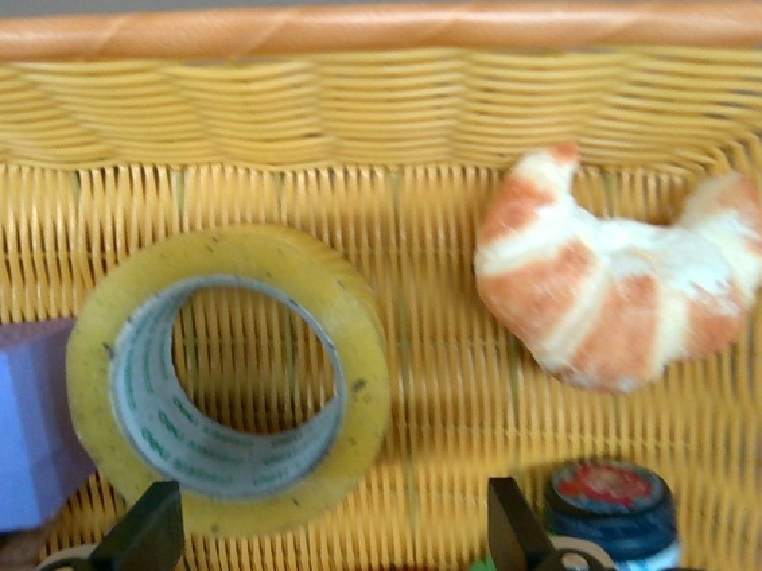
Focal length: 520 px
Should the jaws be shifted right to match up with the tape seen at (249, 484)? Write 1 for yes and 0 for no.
0
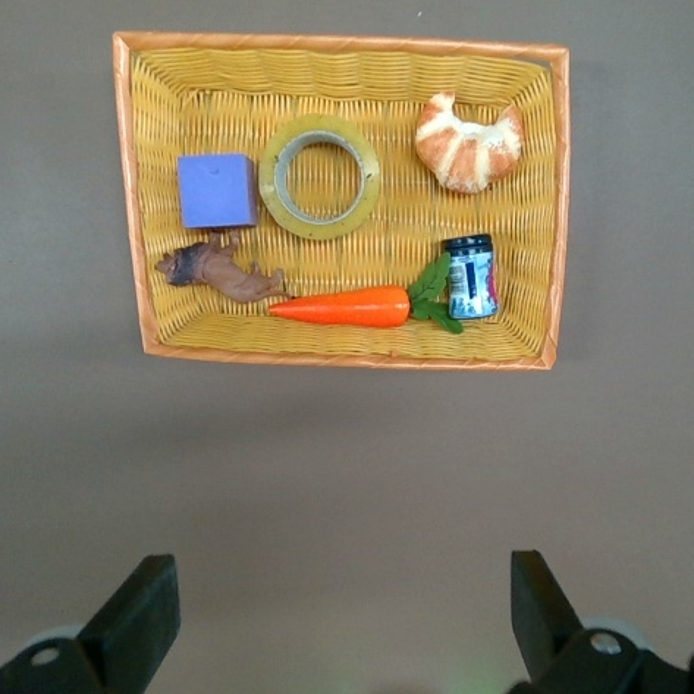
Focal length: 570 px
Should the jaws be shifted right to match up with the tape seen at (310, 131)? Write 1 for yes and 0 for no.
0
